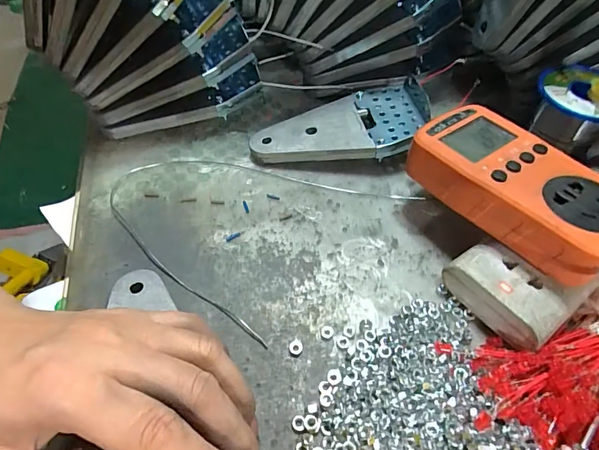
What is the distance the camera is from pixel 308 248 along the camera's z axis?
0.271m

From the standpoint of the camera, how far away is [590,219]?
0.681 feet

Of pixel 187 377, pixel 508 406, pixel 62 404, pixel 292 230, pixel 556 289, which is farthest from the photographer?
pixel 292 230

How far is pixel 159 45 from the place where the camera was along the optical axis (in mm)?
286

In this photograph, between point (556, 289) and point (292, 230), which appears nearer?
point (556, 289)

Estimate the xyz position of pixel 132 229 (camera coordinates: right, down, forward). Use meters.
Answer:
(-0.116, 0.003, 0.277)

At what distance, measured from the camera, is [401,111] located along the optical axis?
1.050 ft

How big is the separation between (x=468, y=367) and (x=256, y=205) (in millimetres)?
172

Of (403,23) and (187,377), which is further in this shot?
(403,23)

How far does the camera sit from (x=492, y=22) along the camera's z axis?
29.7 centimetres

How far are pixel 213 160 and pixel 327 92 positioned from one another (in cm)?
12.8

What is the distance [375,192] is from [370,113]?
69mm

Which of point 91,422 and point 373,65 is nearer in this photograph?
point 91,422

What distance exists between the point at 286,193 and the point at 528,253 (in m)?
0.163

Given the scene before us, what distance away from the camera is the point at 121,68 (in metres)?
0.297

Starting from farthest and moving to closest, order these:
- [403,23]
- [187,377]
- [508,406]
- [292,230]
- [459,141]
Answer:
[403,23]
[292,230]
[459,141]
[508,406]
[187,377]

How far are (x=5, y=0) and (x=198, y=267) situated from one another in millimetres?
2398

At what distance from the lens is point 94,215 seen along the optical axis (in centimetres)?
28.4

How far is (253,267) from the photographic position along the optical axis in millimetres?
261

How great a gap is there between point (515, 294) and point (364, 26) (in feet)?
0.760

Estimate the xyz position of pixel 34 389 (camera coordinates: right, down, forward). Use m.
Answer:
(-0.094, 0.058, 0.141)

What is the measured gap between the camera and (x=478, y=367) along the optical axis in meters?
0.217

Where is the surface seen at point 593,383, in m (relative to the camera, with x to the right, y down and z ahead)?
(0.146, 0.079, 0.199)
